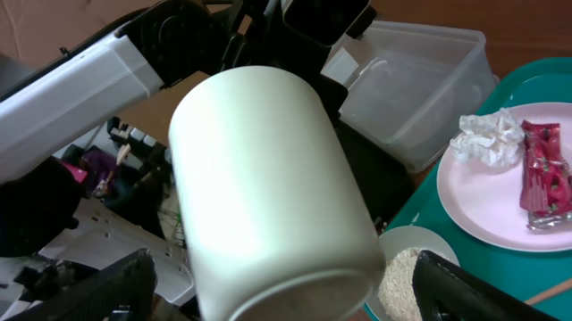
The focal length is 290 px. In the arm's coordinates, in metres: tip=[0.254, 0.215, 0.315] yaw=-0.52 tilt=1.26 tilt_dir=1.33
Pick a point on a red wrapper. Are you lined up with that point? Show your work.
Red wrapper: at (547, 188)
Going straight down, the gripper lands at: (282, 265)
Offset right in the image ≈ 0.105 m
Offset up in the image ≈ 0.136 m
Image right, in the arm's axes = (cos(yaw), sin(yaw)) = (cos(-0.52), sin(-0.52)) = (0.868, -0.497)
Image up, in the arm's axes = (-sin(yaw), cos(yaw)) = (0.497, 0.868)
Move = offset right * image right + offset up * image up = 0.105 * (0.868, -0.497) + 0.136 * (0.497, 0.868) = (0.159, 0.066) m
New position = tip + move = (0.254, 0.215) + (0.159, 0.066) = (0.413, 0.281) m
Length of the move = sqrt(0.159^2 + 0.066^2) = 0.172 m
Lined up (within 0.02 m)? 0.172 >= 0.02, so no
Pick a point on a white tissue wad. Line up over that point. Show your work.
White tissue wad: at (489, 139)
Going straight down, the gripper lands at: (282, 265)
Offset right in the image ≈ 0.086 m
Offset up in the image ≈ 0.212 m
Image right, in the arm's axes = (cos(yaw), sin(yaw)) = (cos(-0.52), sin(-0.52)) = (0.868, -0.497)
Image up, in the arm's axes = (-sin(yaw), cos(yaw)) = (0.497, 0.868)
Move = offset right * image right + offset up * image up = 0.086 * (0.868, -0.497) + 0.212 * (0.497, 0.868) = (0.180, 0.141) m
New position = tip + move = (0.254, 0.215) + (0.180, 0.141) = (0.434, 0.356) m
Length of the move = sqrt(0.180^2 + 0.141^2) = 0.229 m
Lined up to begin with (within 0.02 m)? 0.229 >= 0.02, so no
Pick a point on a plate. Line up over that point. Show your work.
Plate: at (479, 190)
Going straight down, the gripper lands at: (282, 265)
Offset right in the image ≈ 0.050 m
Offset up in the image ≈ 0.176 m
Image right, in the arm's axes = (cos(yaw), sin(yaw)) = (cos(-0.52), sin(-0.52)) = (0.868, -0.497)
Image up, in the arm's axes = (-sin(yaw), cos(yaw)) = (0.497, 0.868)
Move = offset right * image right + offset up * image up = 0.050 * (0.868, -0.497) + 0.176 * (0.497, 0.868) = (0.131, 0.128) m
New position = tip + move = (0.254, 0.215) + (0.131, 0.128) = (0.385, 0.343) m
Length of the move = sqrt(0.131^2 + 0.128^2) = 0.183 m
Lined up to begin with (within 0.02 m)? 0.183 >= 0.02, so no
